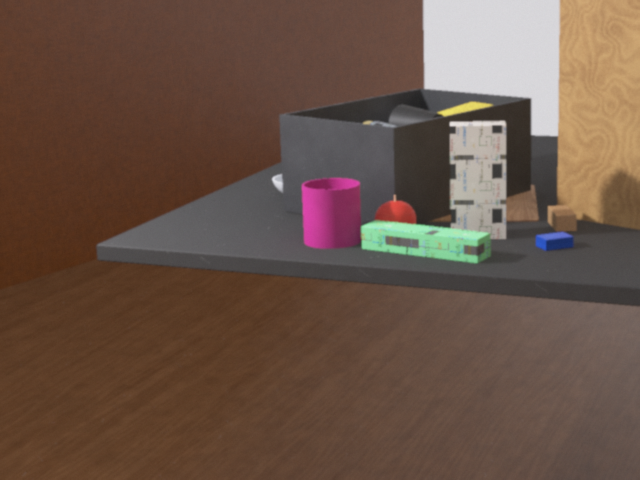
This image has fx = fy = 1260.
Estimate how far from the lens the spot at pixel 538,189 is. Measure in metres. Return JSON.
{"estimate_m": 2.32}
Quick one: depth of the box seen at 426,241, in metres? Return JSON.
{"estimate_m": 1.89}
What's the camera's distance to the block seen at 554,241, in metres? Return JSON.
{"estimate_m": 1.90}
In the actual world, the box seen at 426,241 is how far from the mug seen at 331,213, in metres? Return JSON.
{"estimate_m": 0.16}
Taking 1 m as the threshold, is the mug seen at 331,213 beyond it from the camera? Return JSON.
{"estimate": true}
Give me the difference in range between the spot at pixel 260,37 and the spot at pixel 633,151, the first being farther. Measure in metres. Return JSON.
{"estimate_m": 4.28}
Tell me the distance from the viewpoint to the spot at pixel 74,109. Measure in metres. Return JSON.
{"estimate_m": 5.34}
From this vantage point, how far off is the spot at pixel 437,195, in metres? Return JSON.
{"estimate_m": 2.11}
